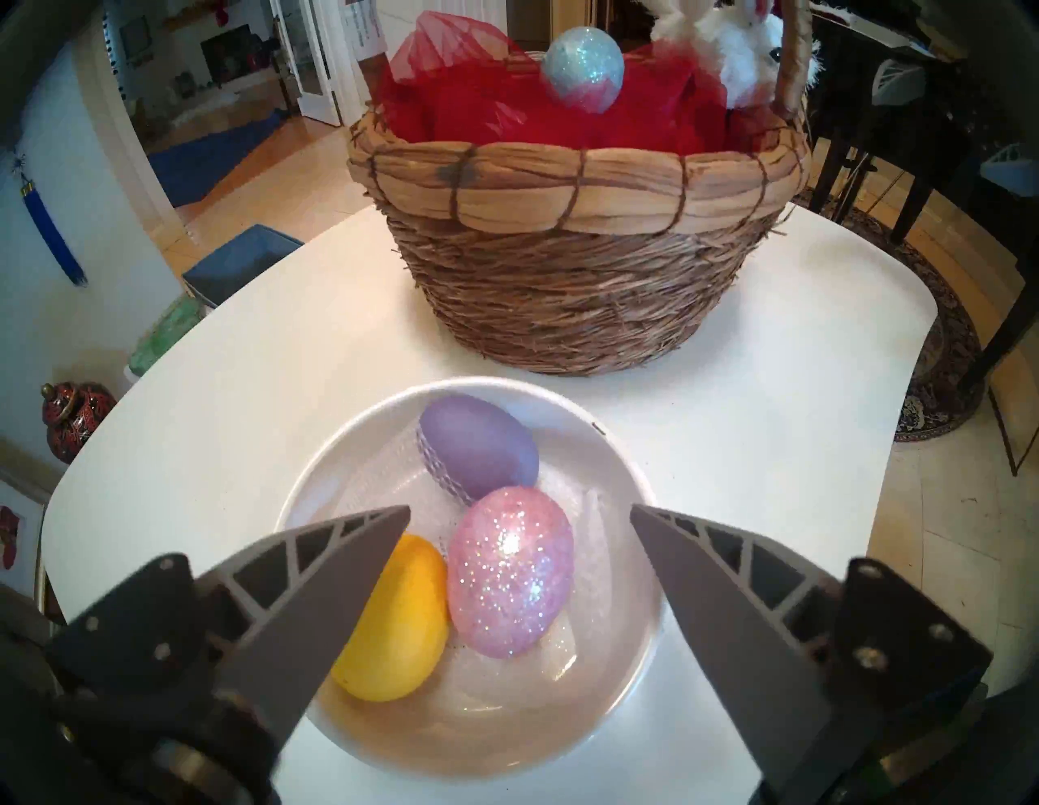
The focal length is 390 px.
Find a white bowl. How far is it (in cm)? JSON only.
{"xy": [590, 723], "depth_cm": 9.8}
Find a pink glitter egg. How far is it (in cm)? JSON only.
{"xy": [511, 571], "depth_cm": 11.9}
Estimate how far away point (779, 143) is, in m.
0.155
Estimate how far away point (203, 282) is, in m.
1.167
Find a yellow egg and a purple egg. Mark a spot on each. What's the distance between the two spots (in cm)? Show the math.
Yellow egg: pixel (395, 624), depth: about 11.4 cm
Purple egg: pixel (478, 442), depth: about 15.1 cm
Difference in the image plane: about 5.7 cm
Depth difference = 15.1 - 11.4 = 3.7 cm
Distance = sqrt(difference in the image plane^2 + depth difference^2) = sqrt(5.7^2 + 3.7^2) = 6.8 cm
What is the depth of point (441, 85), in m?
0.201
